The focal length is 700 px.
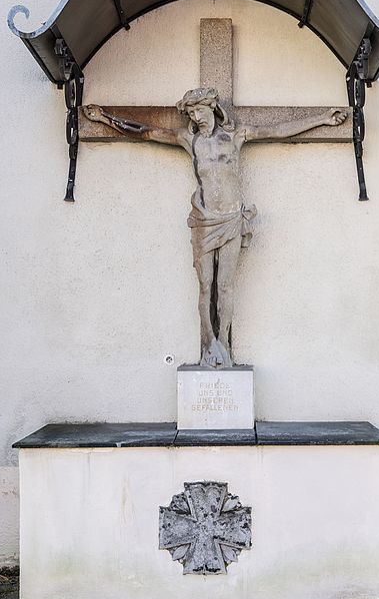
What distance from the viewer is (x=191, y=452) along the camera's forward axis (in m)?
3.82

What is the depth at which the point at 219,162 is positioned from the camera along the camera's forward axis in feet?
13.7

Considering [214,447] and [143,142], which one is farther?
[143,142]

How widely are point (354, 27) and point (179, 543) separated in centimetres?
310

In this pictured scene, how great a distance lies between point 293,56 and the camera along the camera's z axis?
15.0ft

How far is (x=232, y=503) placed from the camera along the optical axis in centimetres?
379

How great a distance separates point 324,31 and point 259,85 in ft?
1.75

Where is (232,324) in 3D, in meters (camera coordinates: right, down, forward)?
(0.28, 0.16, 4.47)

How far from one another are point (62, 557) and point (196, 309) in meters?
1.65

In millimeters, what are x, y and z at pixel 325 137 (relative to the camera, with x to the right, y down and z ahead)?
(874, -1044, 4413)

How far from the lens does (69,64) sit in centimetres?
416

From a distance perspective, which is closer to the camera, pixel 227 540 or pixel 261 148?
pixel 227 540

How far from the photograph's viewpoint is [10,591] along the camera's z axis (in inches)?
167

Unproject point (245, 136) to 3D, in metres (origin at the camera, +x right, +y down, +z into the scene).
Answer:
(0.35, -1.02, 4.30)

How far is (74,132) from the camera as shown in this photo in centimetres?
445

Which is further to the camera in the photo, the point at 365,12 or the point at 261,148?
the point at 261,148

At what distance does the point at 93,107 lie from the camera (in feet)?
14.4

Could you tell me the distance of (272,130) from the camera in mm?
4329

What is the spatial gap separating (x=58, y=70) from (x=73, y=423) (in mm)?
2223

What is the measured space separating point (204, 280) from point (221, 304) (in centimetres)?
18

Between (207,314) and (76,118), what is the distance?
152cm
